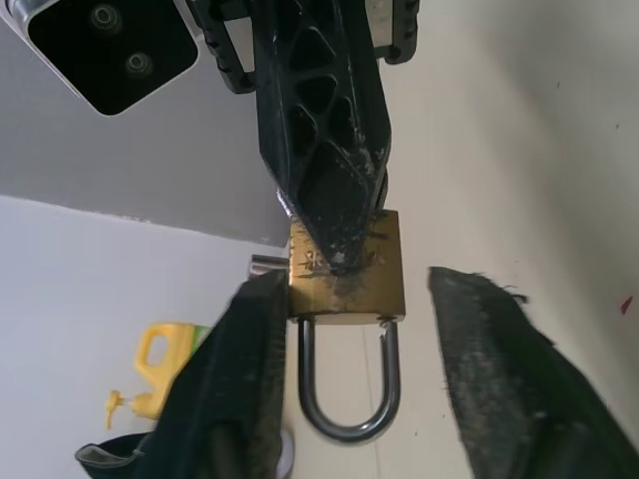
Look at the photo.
Question: Of the two, the spot at pixel [508, 390] and the spot at pixel [376, 111], which one is farther back?
Answer: The spot at pixel [376, 111]

Question: Guess how far the brass padlock at [345, 278] is from the lens. [centimetres]
Answer: 10.1 cm

Question: Report the depth value at the spot at pixel [614, 432]. [centimetres]
Answer: 6.0 cm

Question: How far is the spot at pixel [58, 214] from where the picture was taken, in centimetres?
Answer: 87.6 cm

